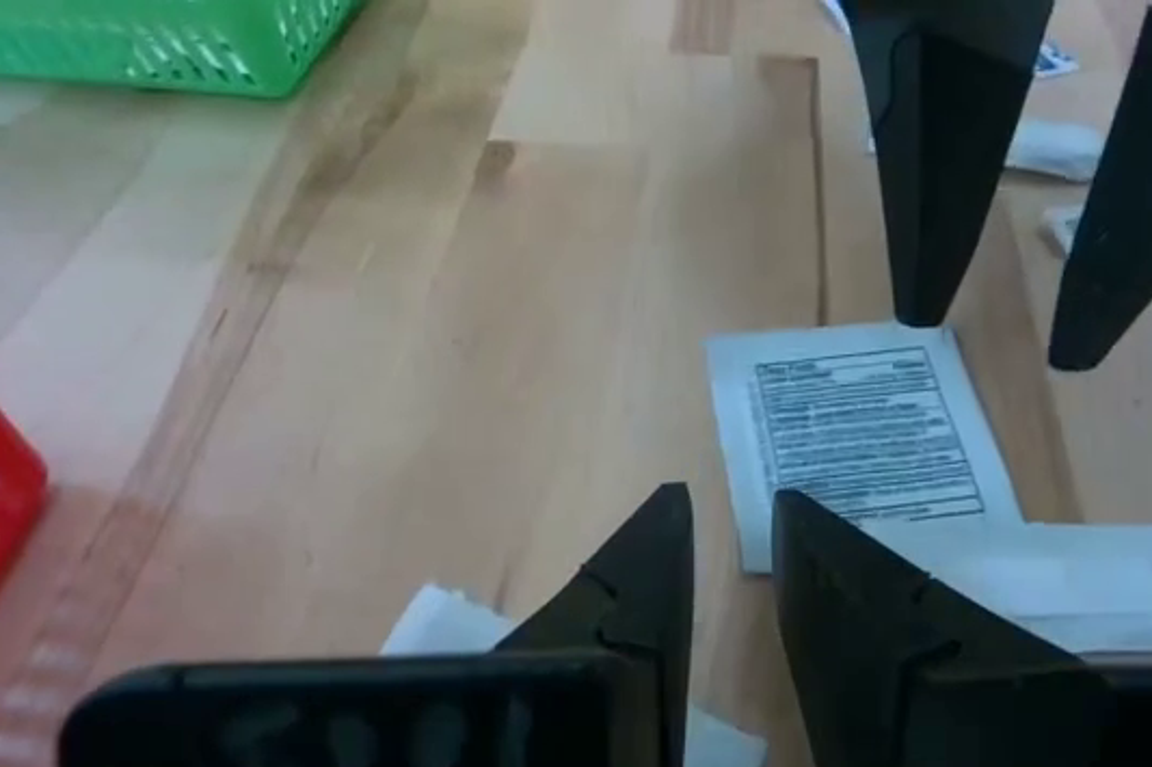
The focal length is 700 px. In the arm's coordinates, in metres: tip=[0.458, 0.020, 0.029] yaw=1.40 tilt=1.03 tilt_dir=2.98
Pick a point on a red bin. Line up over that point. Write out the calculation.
Red bin: pixel (11, 474)
Going straight down, the gripper lands at: (734, 551)
Offset right in the picture ≈ -0.122 m
Offset up in the picture ≈ 0.009 m
Picture right, in the arm's axes = (cos(yaw), sin(yaw)) = (cos(1.40), sin(1.40)) = (0.170, 0.985)
Picture up, in the arm's axes = (-sin(yaw), cos(yaw)) = (-0.985, 0.170)
Move = offset right × picture right + offset up × picture up = -0.122 × (0.170, 0.985) + 0.009 × (-0.985, 0.170) = (-0.030, -0.119) m
Target = tip + move = (0.458, 0.020) + (-0.030, -0.119) = (0.428, -0.099) m
Distance to move = √((-0.030)² + (-0.119)²) = 0.123 m
Lined up before moving (within 0.02 m)? 0.123 ≥ 0.02, so no
